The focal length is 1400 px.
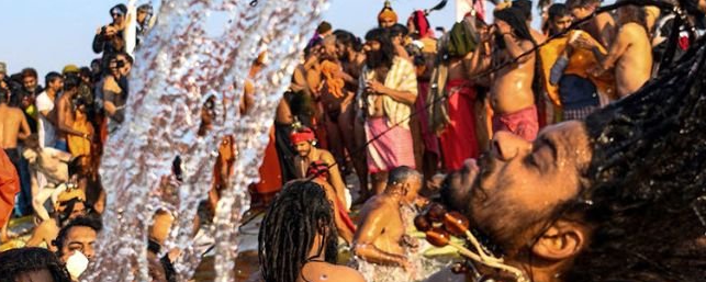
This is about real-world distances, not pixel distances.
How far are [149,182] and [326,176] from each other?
787 cm

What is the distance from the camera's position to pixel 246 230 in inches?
507

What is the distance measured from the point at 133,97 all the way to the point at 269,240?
287 cm

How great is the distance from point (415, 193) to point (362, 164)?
12.7ft

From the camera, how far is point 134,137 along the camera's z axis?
3214mm

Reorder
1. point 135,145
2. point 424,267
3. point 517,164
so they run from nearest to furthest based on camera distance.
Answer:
point 517,164 → point 135,145 → point 424,267

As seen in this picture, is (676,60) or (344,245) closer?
(676,60)

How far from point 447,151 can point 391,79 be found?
0.83 meters

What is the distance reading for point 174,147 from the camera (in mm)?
3461

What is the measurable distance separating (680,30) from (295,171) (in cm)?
833

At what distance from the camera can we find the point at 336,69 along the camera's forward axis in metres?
14.3

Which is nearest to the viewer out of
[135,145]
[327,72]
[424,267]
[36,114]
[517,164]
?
[517,164]

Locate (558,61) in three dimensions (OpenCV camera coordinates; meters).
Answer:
(1.60, -0.62, 10.86)

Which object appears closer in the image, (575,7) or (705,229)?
(705,229)

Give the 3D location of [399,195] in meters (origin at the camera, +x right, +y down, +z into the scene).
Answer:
(0.31, 0.37, 9.40)

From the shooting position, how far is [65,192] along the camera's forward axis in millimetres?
10018

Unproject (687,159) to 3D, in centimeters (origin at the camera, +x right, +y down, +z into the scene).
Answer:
(64, 3, 262)

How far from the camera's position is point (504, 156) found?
8.53 ft

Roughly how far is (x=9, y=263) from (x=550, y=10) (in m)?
7.39

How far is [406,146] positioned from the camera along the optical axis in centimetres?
1251

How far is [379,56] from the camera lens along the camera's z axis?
42.9ft

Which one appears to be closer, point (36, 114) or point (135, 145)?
point (135, 145)

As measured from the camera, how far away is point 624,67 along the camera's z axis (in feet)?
32.7
